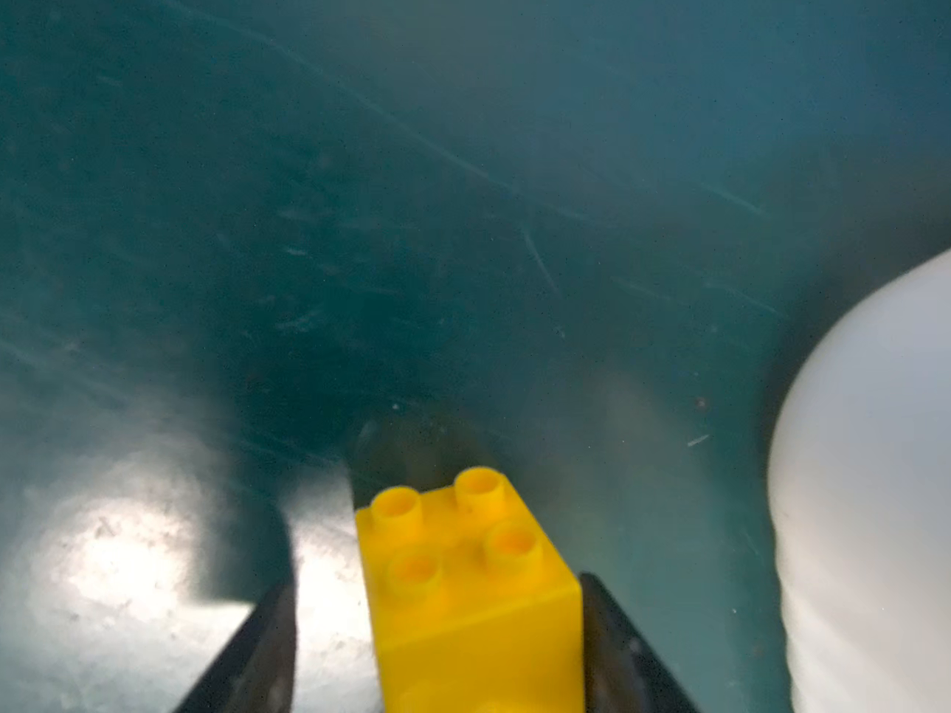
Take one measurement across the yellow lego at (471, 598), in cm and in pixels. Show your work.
Actual span ≈ 3.1 cm
Edge pixels: (371, 613), (577, 583)
Span in the image = sqrt((577 - 371)^2 + (613 - 583)^2) = 208 px
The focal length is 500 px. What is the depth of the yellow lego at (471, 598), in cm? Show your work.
Depth = focal length * actual span / span in the image = 500 * 3.1 / 208 = 7.5 cm
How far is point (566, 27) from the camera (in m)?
0.09
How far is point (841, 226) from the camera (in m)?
0.11
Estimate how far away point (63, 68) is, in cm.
7.1
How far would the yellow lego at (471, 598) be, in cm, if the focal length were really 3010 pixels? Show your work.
Depth = focal length * actual span / span in the image = 3010 * 3.1 / 208 = 44.9 cm
